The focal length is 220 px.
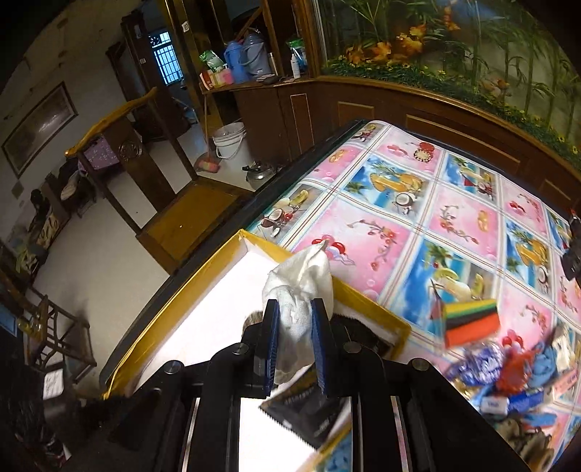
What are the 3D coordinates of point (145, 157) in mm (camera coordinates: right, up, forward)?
(-610, 375, 713)

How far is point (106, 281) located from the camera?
134.2 cm

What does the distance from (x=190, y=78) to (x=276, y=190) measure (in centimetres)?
196.4

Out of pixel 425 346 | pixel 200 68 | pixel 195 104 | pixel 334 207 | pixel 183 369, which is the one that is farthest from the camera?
pixel 195 104

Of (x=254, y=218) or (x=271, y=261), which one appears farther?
(x=254, y=218)

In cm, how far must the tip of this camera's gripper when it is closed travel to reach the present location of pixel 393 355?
12.9

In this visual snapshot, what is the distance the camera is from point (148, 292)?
1220mm

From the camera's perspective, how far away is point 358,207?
0.339m

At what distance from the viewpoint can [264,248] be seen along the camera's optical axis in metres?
0.287

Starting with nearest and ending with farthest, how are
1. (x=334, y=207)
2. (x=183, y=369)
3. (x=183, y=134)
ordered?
(x=183, y=369) → (x=334, y=207) → (x=183, y=134)

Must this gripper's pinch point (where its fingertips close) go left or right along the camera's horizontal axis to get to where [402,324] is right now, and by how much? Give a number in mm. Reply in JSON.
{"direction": "right", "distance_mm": 103}

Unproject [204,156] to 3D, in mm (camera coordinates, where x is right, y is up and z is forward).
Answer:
(-863, 895, 1903)

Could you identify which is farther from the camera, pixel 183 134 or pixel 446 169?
pixel 183 134

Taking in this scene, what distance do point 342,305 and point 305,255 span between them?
0.356ft

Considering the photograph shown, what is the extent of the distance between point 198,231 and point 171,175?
172.3 centimetres

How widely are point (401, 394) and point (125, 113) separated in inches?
39.24

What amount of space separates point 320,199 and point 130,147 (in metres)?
0.810

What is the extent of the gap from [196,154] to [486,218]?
2.494m

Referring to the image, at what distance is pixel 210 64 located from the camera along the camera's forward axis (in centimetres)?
121.5

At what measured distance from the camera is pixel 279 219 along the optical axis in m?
0.347

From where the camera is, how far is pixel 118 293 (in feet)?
4.108

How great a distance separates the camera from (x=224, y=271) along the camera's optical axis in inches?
11.65

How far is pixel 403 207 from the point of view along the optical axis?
32.7cm

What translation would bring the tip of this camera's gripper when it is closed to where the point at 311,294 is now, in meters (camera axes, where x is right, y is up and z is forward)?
(0.009, 0.010, 0.003)

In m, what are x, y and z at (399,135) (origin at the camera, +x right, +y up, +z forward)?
(0.250, 0.272, 0.444)

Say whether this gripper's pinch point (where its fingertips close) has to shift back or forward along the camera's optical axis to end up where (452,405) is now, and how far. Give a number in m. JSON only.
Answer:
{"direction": "back", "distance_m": 0.086}

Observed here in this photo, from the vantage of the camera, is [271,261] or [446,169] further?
[446,169]
